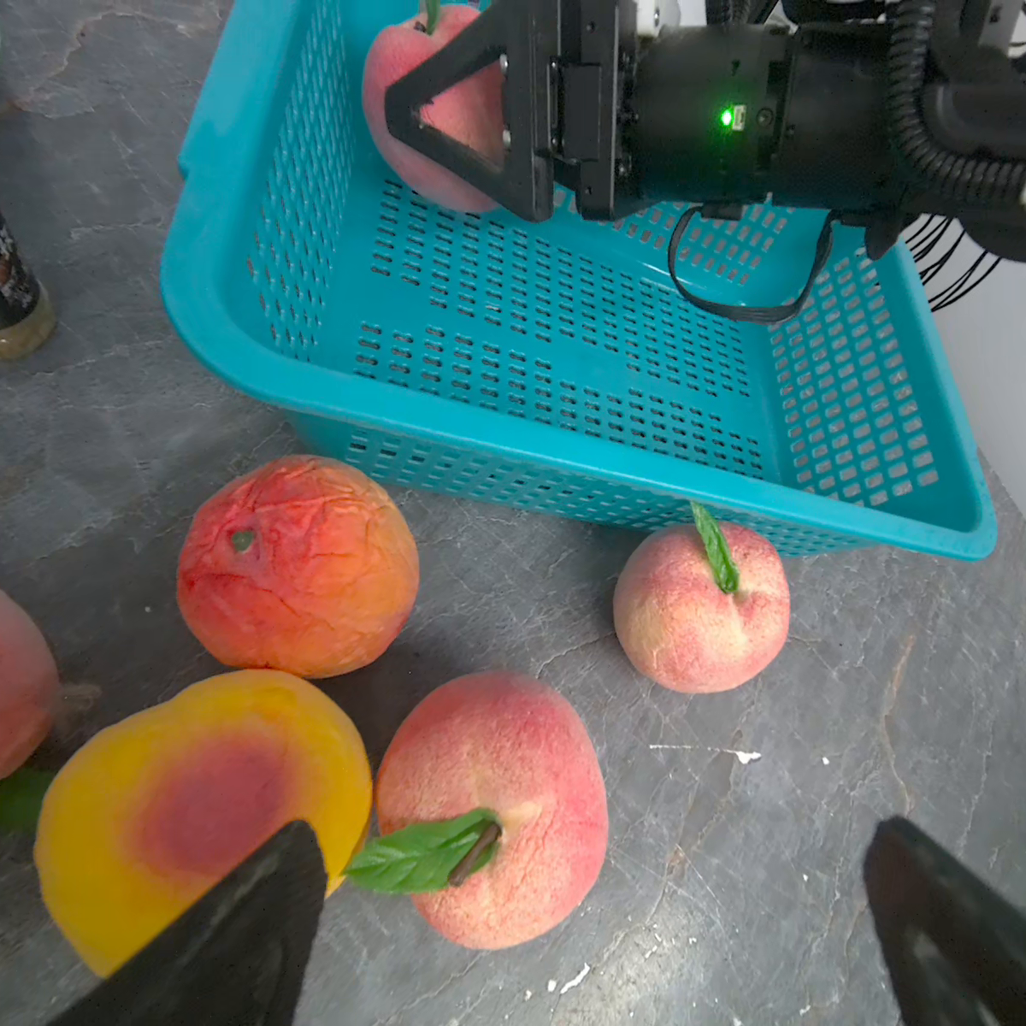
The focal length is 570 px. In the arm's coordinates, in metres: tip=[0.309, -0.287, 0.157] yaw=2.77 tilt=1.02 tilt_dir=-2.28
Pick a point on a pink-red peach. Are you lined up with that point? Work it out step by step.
Pink-red peach: pixel (703, 639)
Going straight down, the gripper lands at: (444, 837)
Error right in the image ≈ 0.096 m
Error up in the image ≈ 0.067 m
Image right, in the arm's axes = (cos(yaw), sin(yaw)) = (cos(2.77), sin(2.77)) = (-0.932, 0.363)
Image up, in the arm's axes = (-sin(yaw), cos(yaw)) = (-0.363, -0.932)
Move = error right · image right + error up · image up = 0.096 · (-0.932, 0.363) + 0.067 · (-0.363, -0.932) = (-0.114, -0.028) m
New position = tip + move = (0.309, -0.287) + (-0.114, -0.028) = (0.195, -0.315) m
Distance to move = √((-0.114)² + (-0.028)²) = 0.117 m
Lined up (within 0.02 m)? 0.117 ≥ 0.02, so no
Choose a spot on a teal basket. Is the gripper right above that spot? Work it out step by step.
Teal basket: pixel (492, 357)
Going straight down, the gripper lands at: (444, 837)
Error right in the image ≈ 0.015 m
Error up in the image ≈ 0.217 m
Image right, in the arm's axes = (cos(yaw), sin(yaw)) = (cos(2.77), sin(2.77)) = (-0.932, 0.363)
Image up, in the arm's axes = (-sin(yaw), cos(yaw)) = (-0.363, -0.932)
Move = error right · image right + error up · image up = 0.015 · (-0.932, 0.363) + 0.217 · (-0.363, -0.932) = (-0.093, -0.197) m
New position = tip + move = (0.309, -0.287) + (-0.093, -0.197) = (0.216, -0.484) m
Distance to move = √((-0.093)² + (-0.197)²) = 0.218 m
Lined up (within 0.02 m)? 0.218 ≥ 0.02, so no
